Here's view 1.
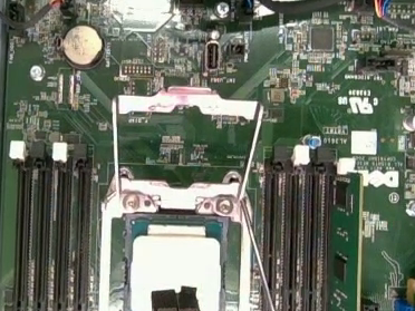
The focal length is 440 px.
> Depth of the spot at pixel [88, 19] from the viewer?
about 8.7 in
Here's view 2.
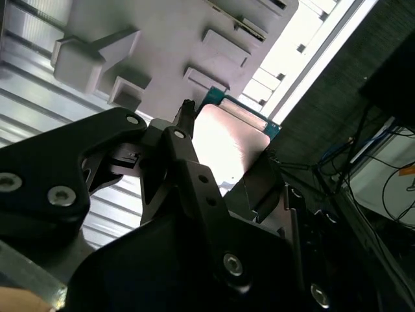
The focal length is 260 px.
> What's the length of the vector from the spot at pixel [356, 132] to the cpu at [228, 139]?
about 49.2 in
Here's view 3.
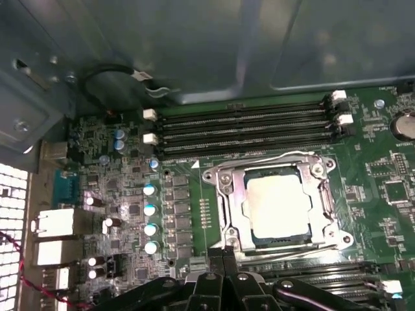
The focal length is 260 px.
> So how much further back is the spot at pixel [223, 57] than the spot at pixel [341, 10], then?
about 1.2 in
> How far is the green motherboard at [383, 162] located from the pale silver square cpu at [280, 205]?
about 3.6 in
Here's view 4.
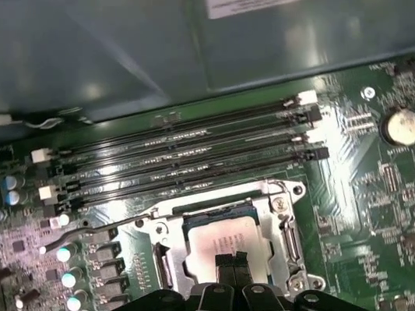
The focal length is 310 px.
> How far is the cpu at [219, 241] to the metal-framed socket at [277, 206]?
about 1.5 in
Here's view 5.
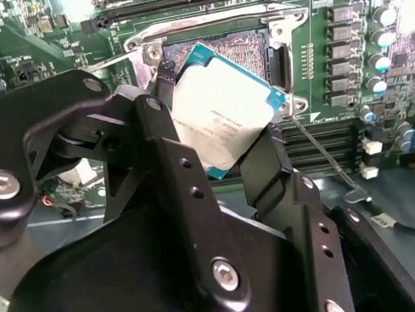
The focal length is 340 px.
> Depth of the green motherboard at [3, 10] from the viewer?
about 6.8 in
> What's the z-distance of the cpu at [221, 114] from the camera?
about 5.6 in
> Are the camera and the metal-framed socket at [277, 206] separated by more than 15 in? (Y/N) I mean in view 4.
N
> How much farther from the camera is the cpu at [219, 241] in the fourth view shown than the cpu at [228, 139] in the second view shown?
1.3 in
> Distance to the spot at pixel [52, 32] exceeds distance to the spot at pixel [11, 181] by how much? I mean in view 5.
about 4.7 in
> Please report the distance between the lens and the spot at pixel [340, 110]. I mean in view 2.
about 48.2 in
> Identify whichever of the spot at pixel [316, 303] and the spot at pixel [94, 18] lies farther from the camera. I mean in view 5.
the spot at pixel [94, 18]
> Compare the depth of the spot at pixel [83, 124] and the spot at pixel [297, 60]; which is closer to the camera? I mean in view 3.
the spot at pixel [297, 60]
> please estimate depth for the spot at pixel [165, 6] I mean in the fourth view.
about 2.7 in
